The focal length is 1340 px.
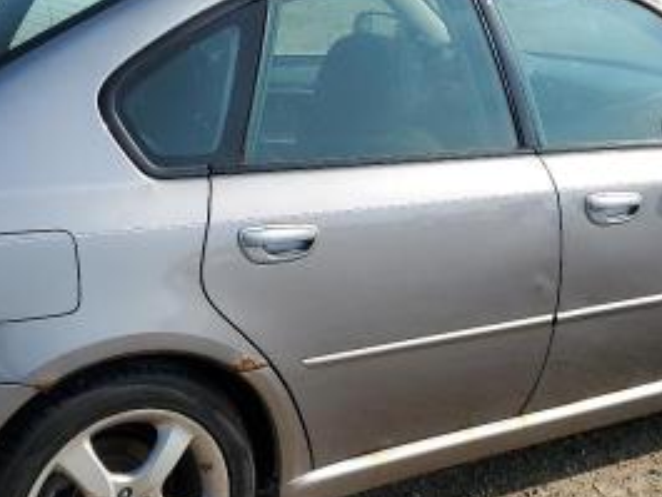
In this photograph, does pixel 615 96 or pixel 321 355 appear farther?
pixel 615 96

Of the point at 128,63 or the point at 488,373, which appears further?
the point at 488,373

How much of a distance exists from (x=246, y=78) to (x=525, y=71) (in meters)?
0.89

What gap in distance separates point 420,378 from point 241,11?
99cm

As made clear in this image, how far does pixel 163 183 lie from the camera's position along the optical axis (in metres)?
2.86

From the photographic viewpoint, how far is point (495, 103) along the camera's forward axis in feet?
11.5

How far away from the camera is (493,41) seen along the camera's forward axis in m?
3.56

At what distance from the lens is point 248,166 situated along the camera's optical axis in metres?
3.00

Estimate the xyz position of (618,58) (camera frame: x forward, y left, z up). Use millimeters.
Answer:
(3910, -820, 542)

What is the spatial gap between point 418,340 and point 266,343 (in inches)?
18.3

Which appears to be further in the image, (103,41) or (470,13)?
(470,13)

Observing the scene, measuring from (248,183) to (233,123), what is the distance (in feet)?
0.47

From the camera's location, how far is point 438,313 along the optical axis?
3.29 metres

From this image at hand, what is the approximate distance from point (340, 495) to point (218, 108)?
40.2 inches

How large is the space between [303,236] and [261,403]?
399mm

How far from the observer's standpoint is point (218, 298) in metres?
2.89

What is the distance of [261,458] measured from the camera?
126 inches

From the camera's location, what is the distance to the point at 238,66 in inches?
121

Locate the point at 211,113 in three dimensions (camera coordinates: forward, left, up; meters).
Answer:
(3.00, 0.27, 0.30)

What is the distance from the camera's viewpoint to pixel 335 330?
10.2ft

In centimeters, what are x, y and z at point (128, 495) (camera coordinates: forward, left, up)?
(290, 44, -54)
